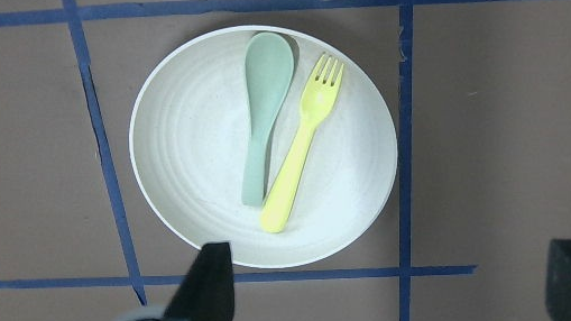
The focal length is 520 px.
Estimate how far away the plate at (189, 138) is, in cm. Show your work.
Physical span ~ 19.5 cm
Edge pixels: (137, 96), (388, 194)
Apparent span = sqrt((388 - 137)**2 + (194 - 96)**2) = 269 px
Depth = focal length * physical span / apparent span = 520 * 19.5 / 269 = 37.7 cm
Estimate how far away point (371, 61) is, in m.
0.388
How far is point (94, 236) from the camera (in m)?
0.446
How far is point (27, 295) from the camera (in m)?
0.470
